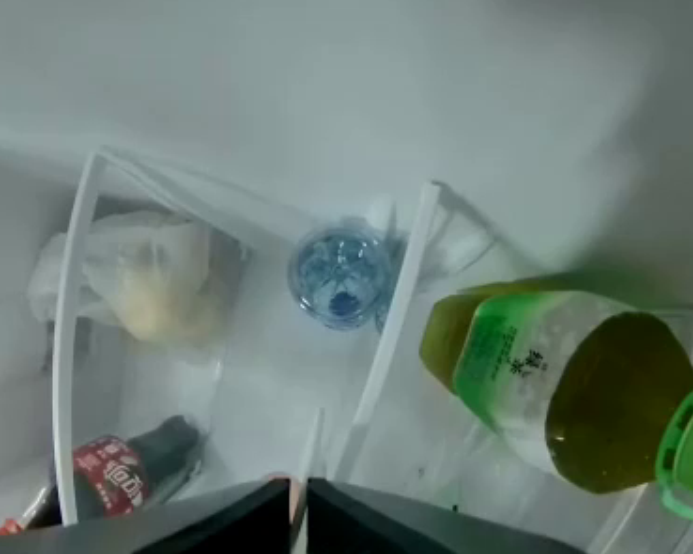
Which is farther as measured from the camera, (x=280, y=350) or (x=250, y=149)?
(x=280, y=350)

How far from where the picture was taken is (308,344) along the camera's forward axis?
39.0 centimetres

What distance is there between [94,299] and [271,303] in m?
0.228

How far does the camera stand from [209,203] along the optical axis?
0.709ft

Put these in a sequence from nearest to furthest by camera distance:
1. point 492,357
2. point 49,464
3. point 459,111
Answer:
point 459,111, point 492,357, point 49,464

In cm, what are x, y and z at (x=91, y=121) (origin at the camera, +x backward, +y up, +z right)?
(-10.6, 8.7, -12.0)

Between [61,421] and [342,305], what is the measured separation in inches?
8.72

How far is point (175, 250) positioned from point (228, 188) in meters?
0.111

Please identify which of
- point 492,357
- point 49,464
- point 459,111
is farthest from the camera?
point 49,464

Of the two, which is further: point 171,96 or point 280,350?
point 280,350

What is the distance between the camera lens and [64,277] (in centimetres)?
12.5

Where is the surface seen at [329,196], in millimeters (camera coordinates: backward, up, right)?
(-169, 47, -9)

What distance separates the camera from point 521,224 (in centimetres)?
13.6

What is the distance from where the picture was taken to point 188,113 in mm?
106

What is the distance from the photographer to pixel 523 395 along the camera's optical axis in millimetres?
123

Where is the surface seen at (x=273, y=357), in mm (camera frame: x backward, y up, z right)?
(-390, -115, -106)

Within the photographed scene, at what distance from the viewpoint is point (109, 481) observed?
182 millimetres

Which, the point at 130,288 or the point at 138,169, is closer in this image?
the point at 138,169

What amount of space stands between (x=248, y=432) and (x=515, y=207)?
43.4cm

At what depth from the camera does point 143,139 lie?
0.127 m

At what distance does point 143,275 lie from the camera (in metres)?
0.235

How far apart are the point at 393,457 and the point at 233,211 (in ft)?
1.220

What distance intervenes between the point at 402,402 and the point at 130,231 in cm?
38.0
